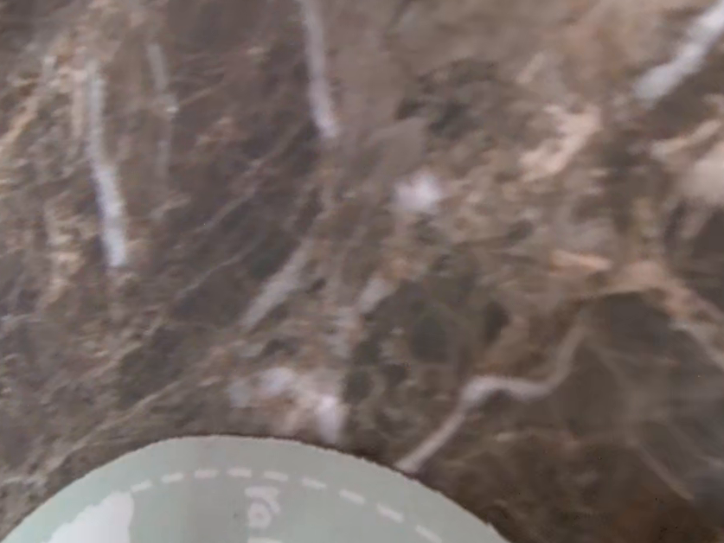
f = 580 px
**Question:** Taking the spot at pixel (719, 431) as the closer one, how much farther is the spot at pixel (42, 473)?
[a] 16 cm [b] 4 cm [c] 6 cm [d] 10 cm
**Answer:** [b] 4 cm

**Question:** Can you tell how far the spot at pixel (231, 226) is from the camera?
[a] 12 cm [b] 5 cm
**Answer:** [a] 12 cm

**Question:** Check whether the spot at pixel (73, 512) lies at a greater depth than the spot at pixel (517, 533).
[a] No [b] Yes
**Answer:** [b] Yes

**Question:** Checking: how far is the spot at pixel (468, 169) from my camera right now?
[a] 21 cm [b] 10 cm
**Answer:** [b] 10 cm

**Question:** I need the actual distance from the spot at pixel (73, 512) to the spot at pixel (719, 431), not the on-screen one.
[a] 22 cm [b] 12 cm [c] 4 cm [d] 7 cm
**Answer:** [b] 12 cm

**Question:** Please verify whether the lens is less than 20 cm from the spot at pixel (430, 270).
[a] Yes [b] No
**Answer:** [a] Yes

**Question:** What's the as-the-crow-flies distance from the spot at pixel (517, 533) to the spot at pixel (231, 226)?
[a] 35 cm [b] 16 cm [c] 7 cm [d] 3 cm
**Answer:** [c] 7 cm

